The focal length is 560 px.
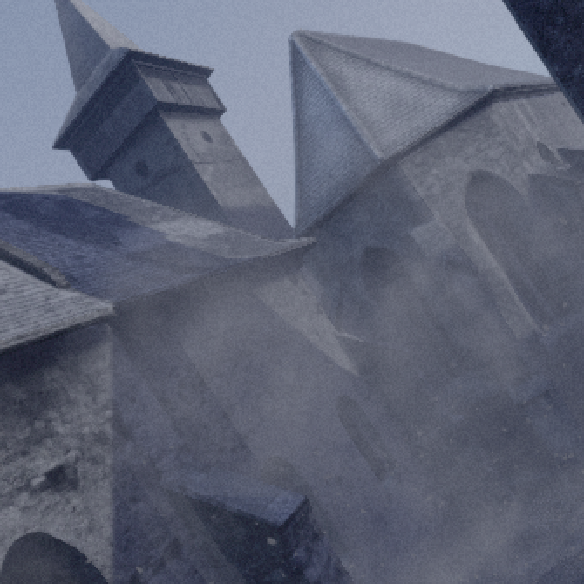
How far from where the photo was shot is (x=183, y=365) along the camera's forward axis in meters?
8.43

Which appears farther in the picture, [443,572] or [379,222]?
[379,222]

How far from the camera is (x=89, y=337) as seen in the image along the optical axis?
7.00 metres

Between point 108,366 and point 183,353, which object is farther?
point 183,353

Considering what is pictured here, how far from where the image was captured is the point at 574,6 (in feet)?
15.9

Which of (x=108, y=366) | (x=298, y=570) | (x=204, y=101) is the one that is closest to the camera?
(x=298, y=570)

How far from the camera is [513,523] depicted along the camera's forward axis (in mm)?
11053

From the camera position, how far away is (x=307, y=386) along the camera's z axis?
10518 millimetres

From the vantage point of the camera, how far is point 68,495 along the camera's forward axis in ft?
18.6

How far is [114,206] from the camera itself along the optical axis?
1295 centimetres

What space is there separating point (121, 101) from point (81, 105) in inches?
60.2

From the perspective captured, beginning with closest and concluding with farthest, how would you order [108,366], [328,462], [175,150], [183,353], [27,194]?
[108,366] < [183,353] < [328,462] < [27,194] < [175,150]

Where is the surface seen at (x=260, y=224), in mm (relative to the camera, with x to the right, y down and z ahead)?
(-1034, -2163, 18604)

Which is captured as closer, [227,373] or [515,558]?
[227,373]

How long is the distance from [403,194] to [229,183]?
8.16 metres

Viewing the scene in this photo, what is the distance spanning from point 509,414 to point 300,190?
274 inches

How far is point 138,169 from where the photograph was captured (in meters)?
18.4

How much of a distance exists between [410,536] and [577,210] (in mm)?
7303

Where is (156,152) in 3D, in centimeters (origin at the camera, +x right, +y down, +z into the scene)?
(-427, -430, 1798)

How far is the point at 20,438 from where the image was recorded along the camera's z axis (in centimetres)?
564

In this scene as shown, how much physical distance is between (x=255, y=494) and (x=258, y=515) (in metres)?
0.40

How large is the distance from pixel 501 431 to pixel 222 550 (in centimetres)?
775

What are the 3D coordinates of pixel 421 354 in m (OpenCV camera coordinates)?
(2.96, 1.48, 12.74)
